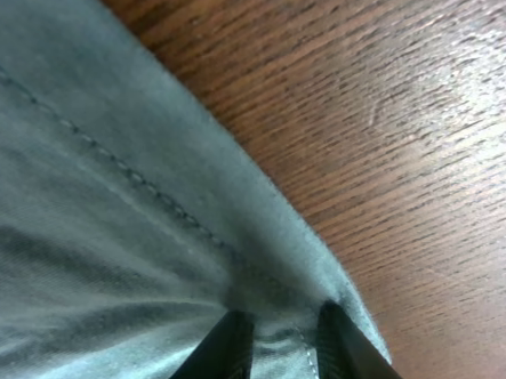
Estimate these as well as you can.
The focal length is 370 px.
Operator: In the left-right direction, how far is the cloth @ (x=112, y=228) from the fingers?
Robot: The left/right displacement of the cloth @ (x=112, y=228) relative to the tool tip is 3.4 cm left.
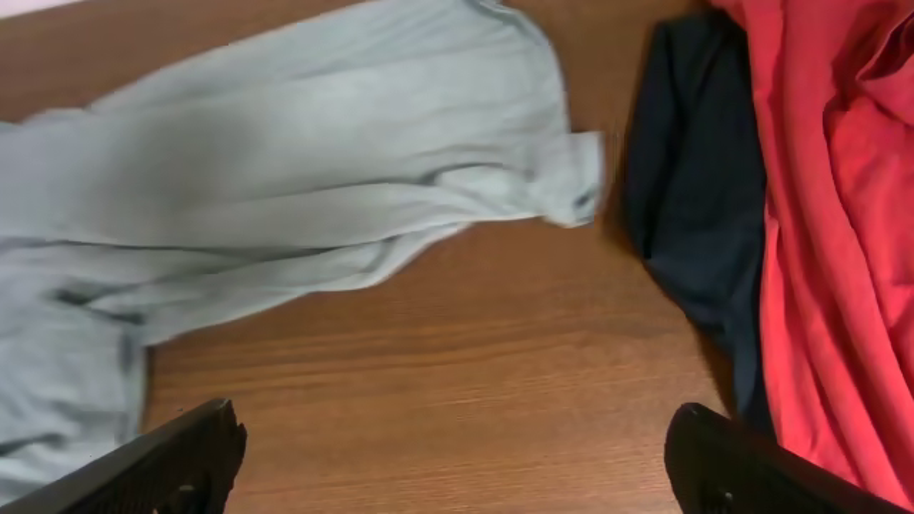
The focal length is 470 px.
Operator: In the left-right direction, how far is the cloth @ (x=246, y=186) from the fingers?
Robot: The left/right displacement of the cloth @ (x=246, y=186) relative to the tool tip is 18.0 cm left.
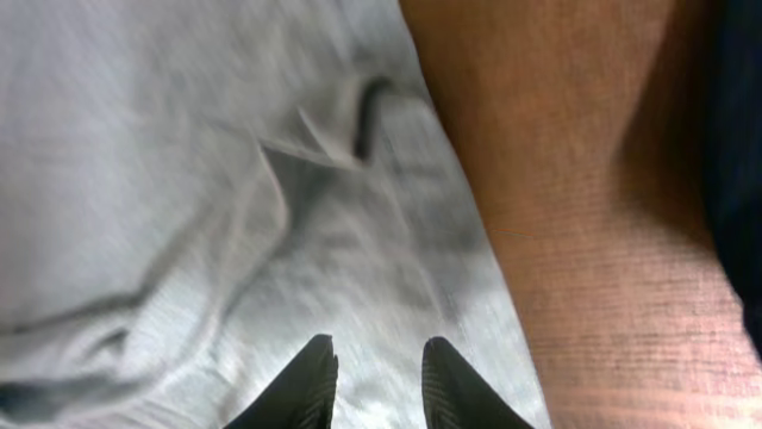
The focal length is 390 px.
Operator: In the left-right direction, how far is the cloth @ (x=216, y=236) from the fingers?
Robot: The left/right displacement of the cloth @ (x=216, y=236) relative to the tool tip is 6.2 cm left.
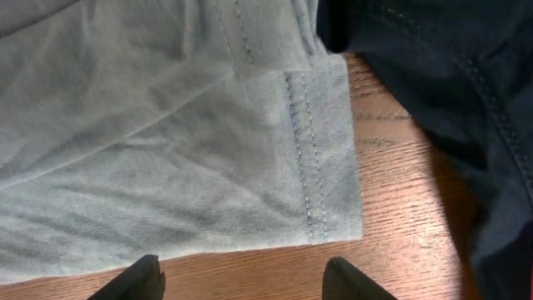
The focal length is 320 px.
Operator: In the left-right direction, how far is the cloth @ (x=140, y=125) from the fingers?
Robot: The left/right displacement of the cloth @ (x=140, y=125) relative to the tool tip is 4.2 cm left.
